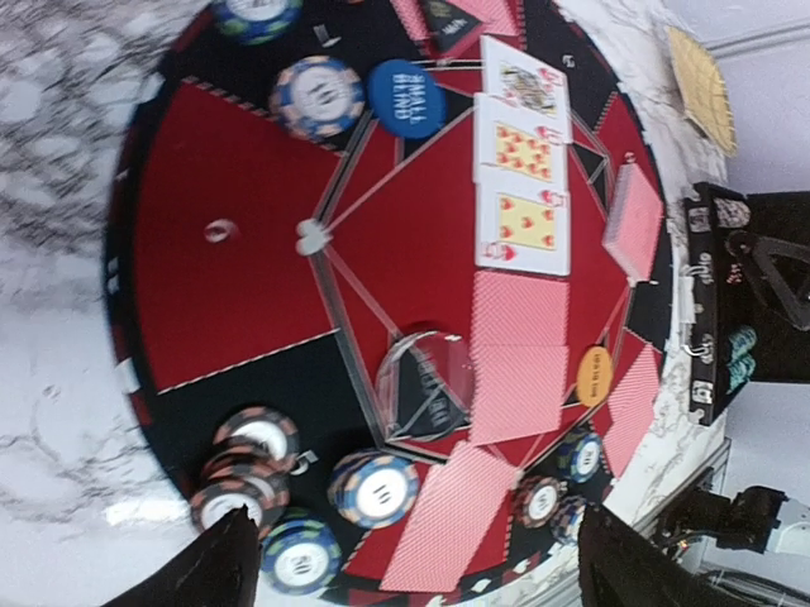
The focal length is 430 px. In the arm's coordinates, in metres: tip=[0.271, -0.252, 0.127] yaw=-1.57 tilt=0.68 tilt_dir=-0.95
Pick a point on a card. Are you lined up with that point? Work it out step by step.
Card: at (522, 215)
Spot straight below the gripper: (282, 418)
Gap right in the image ≈ 0.159 m
Gap up in the image ≈ 0.106 m
Image right, in the arm's axes = (cos(yaw), sin(yaw)) = (cos(-1.57), sin(-1.57)) = (0.001, -1.000)
Image up, in the arm's axes = (-sin(yaw), cos(yaw)) = (1.000, 0.001)
Move = gap right * image right + gap up * image up = 0.159 * (0.001, -1.000) + 0.106 * (1.000, 0.001) = (0.106, -0.159) m
Target = tip + move = (0.271, -0.252) + (0.106, -0.159) = (0.377, -0.411) m
Distance to move = sqrt(0.106^2 + (-0.159)^2) = 0.191 m
Lined up (within 0.02 m)? 0.191 >= 0.02, so no
